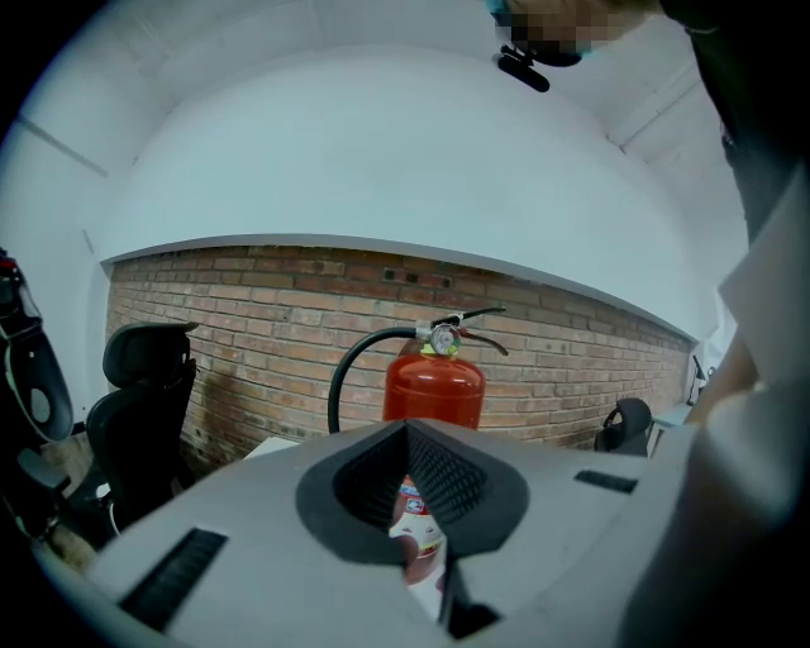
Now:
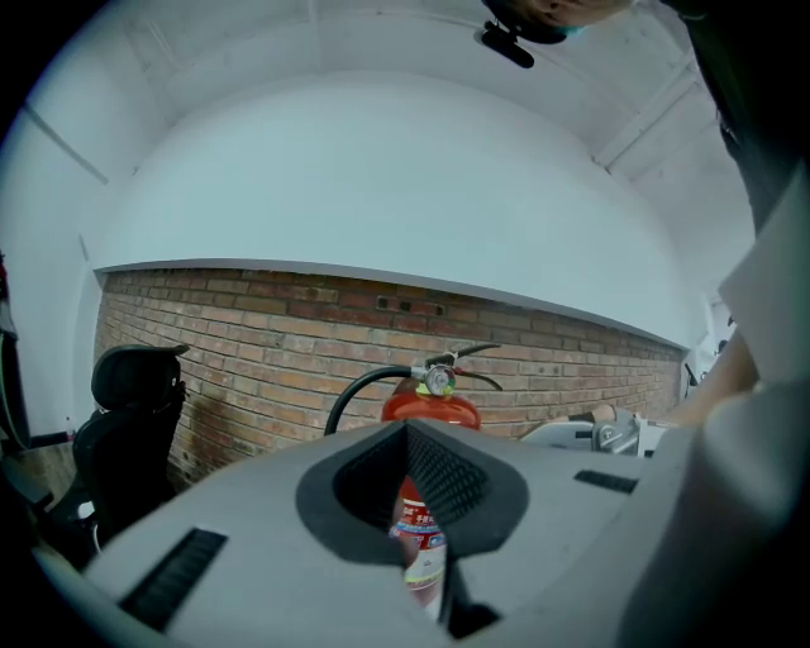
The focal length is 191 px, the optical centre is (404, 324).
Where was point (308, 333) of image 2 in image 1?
[315, 306]
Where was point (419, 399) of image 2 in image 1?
[424, 358]
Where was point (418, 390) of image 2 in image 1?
[423, 351]
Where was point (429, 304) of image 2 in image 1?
[436, 276]
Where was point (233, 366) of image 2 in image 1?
[242, 341]
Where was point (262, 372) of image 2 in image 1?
[271, 346]
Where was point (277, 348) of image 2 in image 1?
[285, 322]
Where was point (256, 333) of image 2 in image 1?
[264, 308]
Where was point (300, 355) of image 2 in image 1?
[308, 327]
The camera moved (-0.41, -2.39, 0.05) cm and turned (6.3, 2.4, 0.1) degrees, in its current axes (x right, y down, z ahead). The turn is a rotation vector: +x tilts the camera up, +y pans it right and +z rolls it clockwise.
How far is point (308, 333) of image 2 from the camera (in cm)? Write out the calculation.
In image 1: (315, 306)
Lens distortion: small
Corrected for the turn = (315, 306) rotated by (-6.3, -2.4, -0.1) degrees = (305, 327)
Shift in y = 327 - 333 = -6 px, too small to triangulate
Depth by eye ~ 60.0 cm
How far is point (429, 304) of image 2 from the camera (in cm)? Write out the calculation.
In image 1: (436, 276)
Lens distortion: small
Corrected for the turn = (436, 276) rotated by (-6.3, -2.4, -0.1) degrees = (427, 298)
Shift in y = 298 - 304 = -6 px, too small to triangulate
Depth by eye ~ 65.5 cm
